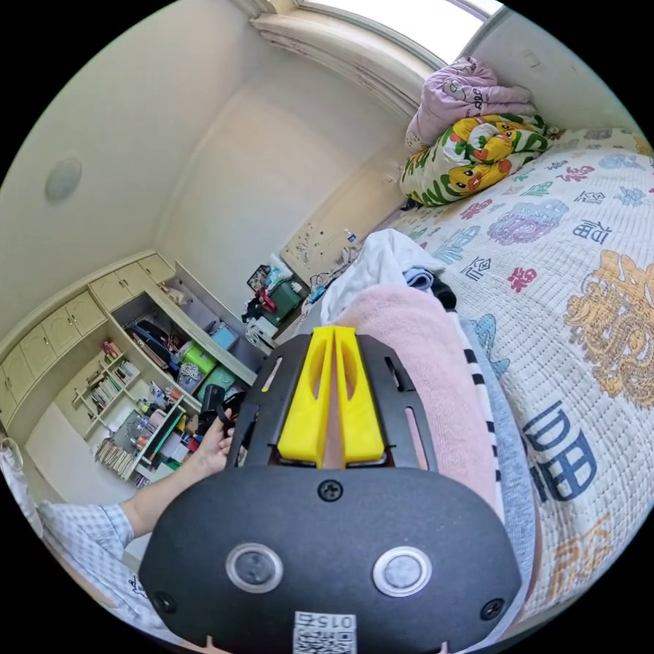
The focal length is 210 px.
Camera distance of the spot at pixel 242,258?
265.0 cm
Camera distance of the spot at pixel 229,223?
241.8 cm
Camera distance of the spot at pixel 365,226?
217.4 cm
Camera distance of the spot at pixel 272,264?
259.1 cm
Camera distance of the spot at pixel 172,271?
287.4 cm
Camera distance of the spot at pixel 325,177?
201.6 cm
